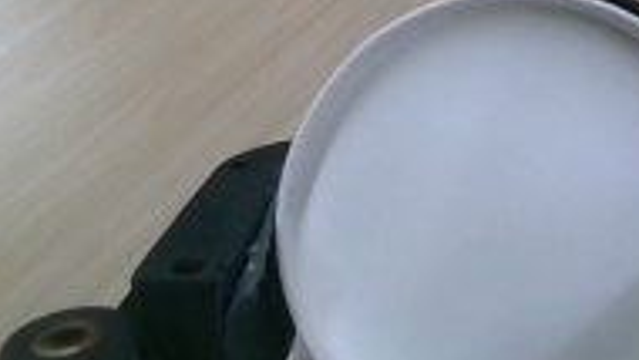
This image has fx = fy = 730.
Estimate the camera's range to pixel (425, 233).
3.3 inches
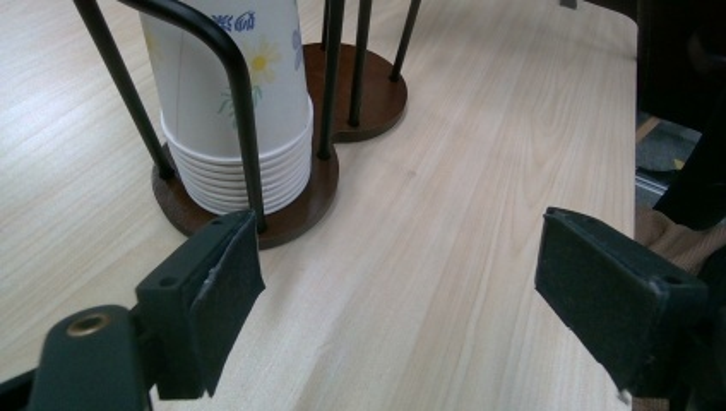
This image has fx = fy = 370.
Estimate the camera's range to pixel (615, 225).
9.7 inches
